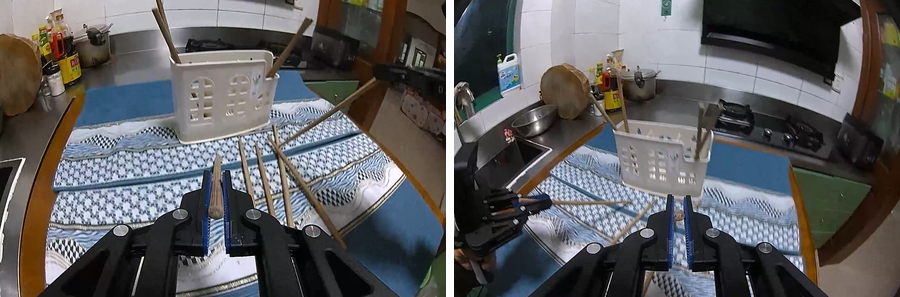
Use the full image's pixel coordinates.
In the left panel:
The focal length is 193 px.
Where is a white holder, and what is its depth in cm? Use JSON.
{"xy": [221, 100], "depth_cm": 30.6}
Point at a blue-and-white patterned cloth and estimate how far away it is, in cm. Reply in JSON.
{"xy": [141, 163], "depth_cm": 28.6}
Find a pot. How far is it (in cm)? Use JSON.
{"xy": [94, 47], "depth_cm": 68.4}
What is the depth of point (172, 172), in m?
0.277
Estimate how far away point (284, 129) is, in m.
0.378
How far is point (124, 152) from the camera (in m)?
0.299
